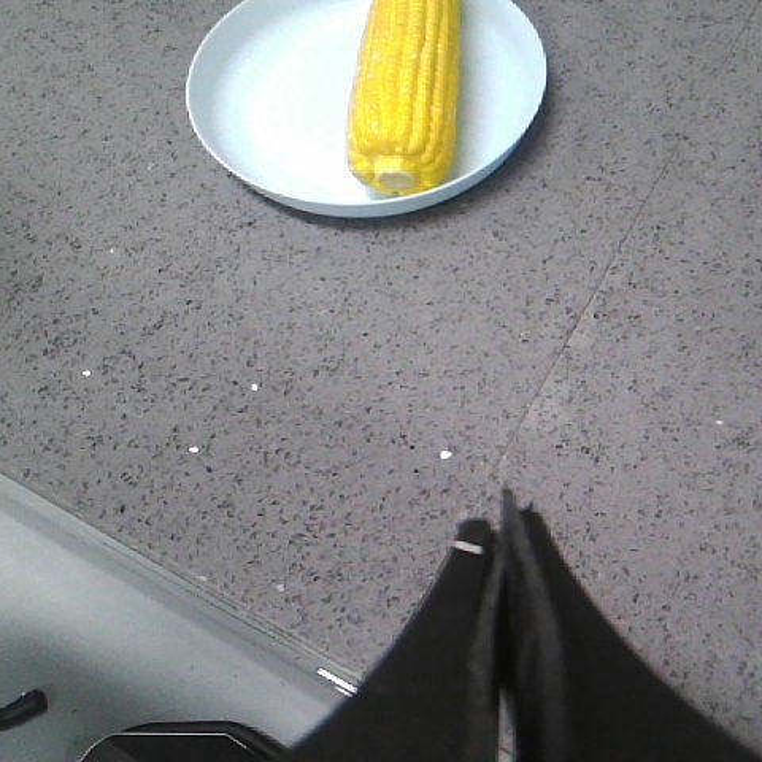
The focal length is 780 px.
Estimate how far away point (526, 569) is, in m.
0.095
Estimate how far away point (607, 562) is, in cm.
29.5
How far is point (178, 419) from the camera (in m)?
0.327
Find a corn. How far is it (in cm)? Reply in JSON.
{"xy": [402, 115], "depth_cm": 35.4}
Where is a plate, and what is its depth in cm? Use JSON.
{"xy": [270, 72], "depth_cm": 43.1}
